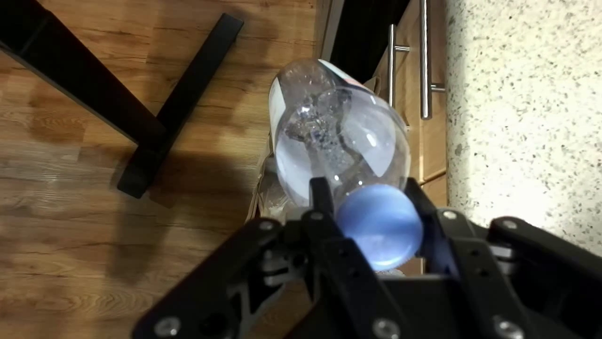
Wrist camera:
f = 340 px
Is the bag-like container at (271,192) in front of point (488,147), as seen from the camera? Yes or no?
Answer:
no
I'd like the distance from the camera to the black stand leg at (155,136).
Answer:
96.4 centimetres
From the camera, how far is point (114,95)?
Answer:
71.0 centimetres
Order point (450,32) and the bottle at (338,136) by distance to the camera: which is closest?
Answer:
the bottle at (338,136)
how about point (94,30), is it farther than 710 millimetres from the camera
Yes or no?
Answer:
yes
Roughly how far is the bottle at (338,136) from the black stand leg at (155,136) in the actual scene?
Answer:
89.8 centimetres
